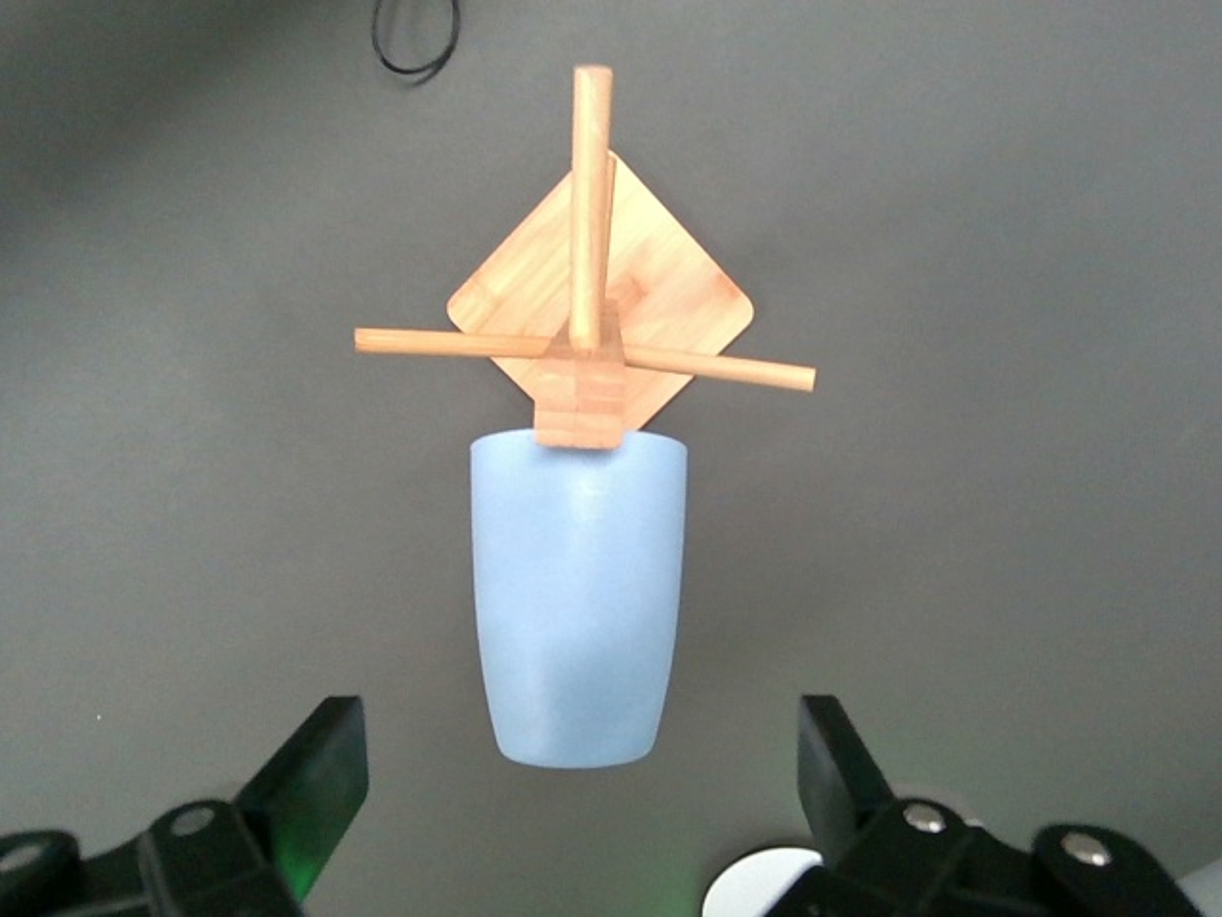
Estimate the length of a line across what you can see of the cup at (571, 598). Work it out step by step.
Real span ≈ 6.9 cm
Edge pixels: (475, 597), (678, 601)
Span in the image = √((678 − 475)² + (601 − 597)²) = 203 px
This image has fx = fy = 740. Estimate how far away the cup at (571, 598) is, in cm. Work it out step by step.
Depth = focal length × real span / span in the image = 740 × 6.9 / 203 = 25.2 cm
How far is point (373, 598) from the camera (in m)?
0.587
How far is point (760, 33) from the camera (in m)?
0.481
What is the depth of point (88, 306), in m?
0.523
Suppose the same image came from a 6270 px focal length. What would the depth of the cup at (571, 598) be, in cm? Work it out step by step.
Depth = focal length × real span / span in the image = 6270 × 6.9 / 203 = 213.1 cm
